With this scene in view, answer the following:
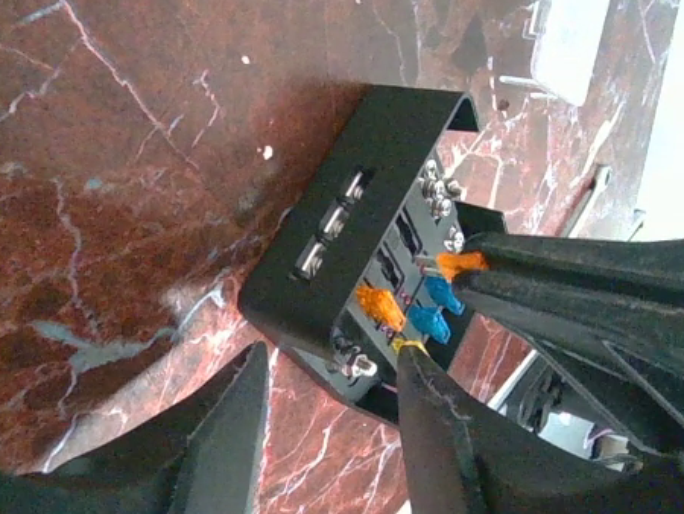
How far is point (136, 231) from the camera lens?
5.13 inches

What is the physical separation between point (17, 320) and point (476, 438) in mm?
88

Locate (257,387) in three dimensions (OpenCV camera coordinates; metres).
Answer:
(-0.018, 0.028, 0.129)

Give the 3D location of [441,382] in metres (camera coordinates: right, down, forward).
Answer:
(0.019, 0.024, 0.111)

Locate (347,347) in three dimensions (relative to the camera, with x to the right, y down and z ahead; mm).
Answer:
(1, 27, 177)

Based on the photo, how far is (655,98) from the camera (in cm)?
57.2

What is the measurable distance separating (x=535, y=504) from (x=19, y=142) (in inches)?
3.98

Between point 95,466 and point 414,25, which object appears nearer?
point 95,466

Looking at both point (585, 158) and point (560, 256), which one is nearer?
point (560, 256)

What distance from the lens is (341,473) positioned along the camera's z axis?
0.783 feet

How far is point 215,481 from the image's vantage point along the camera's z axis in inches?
3.48

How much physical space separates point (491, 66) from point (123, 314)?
0.19m

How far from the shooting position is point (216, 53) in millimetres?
137

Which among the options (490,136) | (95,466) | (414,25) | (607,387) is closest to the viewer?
(95,466)

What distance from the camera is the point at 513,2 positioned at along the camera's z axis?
0.26 metres

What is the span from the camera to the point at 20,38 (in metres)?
0.10

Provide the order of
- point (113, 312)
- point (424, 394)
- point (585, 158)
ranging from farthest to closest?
1. point (585, 158)
2. point (113, 312)
3. point (424, 394)

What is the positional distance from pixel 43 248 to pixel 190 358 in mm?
52

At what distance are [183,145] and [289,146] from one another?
3.7 cm

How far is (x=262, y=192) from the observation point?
0.16 metres

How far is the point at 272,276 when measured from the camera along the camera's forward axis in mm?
161

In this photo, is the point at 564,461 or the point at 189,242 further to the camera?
the point at 189,242

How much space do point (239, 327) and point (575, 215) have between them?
13.11 inches
